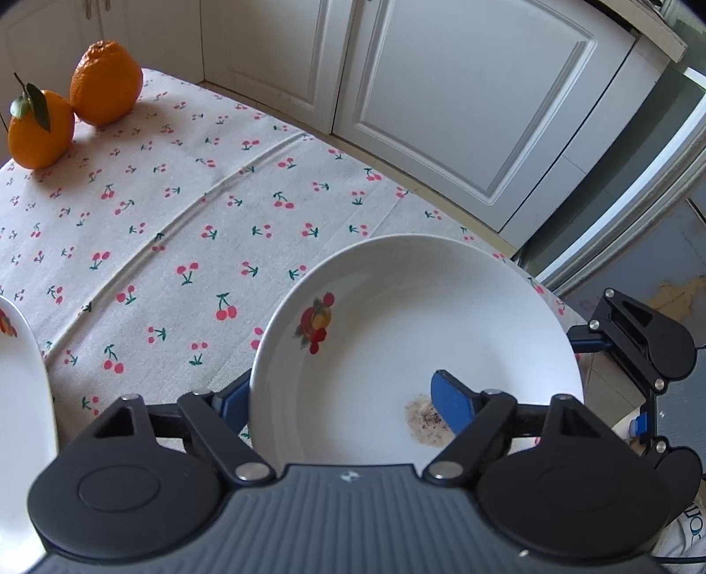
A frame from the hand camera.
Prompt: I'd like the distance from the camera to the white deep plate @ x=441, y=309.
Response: Close to 7.2 inches.

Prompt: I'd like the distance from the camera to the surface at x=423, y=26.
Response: Close to 20.8 inches.

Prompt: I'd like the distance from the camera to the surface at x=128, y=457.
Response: Close to 2.2 inches.

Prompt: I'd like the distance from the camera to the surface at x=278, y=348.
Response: Close to 5.4 inches.

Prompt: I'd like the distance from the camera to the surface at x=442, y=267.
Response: Close to 7.0 inches.

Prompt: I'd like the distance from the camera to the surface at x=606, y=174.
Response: Close to 21.4 inches.

